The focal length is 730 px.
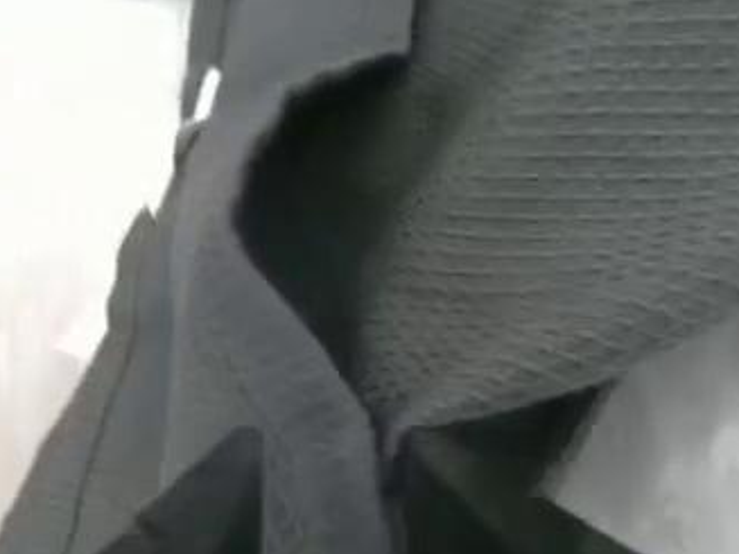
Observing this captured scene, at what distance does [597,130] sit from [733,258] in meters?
0.04

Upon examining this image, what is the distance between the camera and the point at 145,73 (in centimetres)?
28.2

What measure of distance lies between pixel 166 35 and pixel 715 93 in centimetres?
20.6

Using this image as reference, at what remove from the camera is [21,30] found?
33.0 cm

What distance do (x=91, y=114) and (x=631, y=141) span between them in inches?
8.60

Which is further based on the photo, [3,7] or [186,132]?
[3,7]

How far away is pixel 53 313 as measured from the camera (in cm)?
26.8

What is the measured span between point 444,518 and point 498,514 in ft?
0.04

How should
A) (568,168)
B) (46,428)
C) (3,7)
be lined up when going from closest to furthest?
(568,168) < (46,428) < (3,7)

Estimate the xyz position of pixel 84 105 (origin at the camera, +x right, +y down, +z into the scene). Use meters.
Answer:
(-0.118, -0.071, 0.294)

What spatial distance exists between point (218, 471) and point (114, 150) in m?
0.22

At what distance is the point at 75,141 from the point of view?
29.0cm

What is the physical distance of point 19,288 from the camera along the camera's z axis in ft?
0.92

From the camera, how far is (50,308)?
0.881ft

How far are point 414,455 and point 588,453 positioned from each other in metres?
0.09

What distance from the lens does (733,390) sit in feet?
0.55

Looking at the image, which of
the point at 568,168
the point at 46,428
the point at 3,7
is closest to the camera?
the point at 568,168

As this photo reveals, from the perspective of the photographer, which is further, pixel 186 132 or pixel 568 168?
pixel 186 132

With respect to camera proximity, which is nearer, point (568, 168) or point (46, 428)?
point (568, 168)

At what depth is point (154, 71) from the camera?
0.28 meters

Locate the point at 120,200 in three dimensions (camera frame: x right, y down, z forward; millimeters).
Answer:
(-94, -29, 268)

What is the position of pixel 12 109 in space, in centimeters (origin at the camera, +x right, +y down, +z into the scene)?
(-16.1, -7.6, 31.6)

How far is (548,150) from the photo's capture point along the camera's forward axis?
0.513 feet
